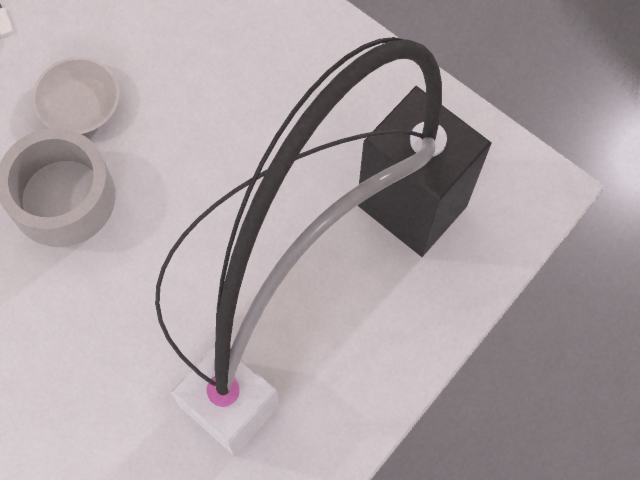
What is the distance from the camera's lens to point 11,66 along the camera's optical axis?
99.8 centimetres

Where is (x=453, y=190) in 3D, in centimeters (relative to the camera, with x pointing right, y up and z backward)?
(10.8, 4.0, -82.1)

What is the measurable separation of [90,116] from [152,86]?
0.07m

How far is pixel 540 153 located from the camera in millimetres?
970

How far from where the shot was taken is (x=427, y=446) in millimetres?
1670

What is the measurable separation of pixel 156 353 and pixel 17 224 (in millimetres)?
170

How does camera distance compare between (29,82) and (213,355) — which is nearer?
(213,355)

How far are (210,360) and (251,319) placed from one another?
130mm

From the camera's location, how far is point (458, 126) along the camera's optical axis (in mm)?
820

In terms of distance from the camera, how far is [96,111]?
97.7 cm

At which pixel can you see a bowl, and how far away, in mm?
[75, 95], 983 mm

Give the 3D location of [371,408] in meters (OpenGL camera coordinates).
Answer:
(0.045, -0.147, -0.886)

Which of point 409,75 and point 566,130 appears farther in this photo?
point 566,130

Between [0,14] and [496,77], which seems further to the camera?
[496,77]

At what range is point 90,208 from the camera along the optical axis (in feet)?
2.94

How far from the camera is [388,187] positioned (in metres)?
0.86

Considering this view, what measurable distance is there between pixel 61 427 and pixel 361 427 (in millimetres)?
259

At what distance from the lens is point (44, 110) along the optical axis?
0.97 metres
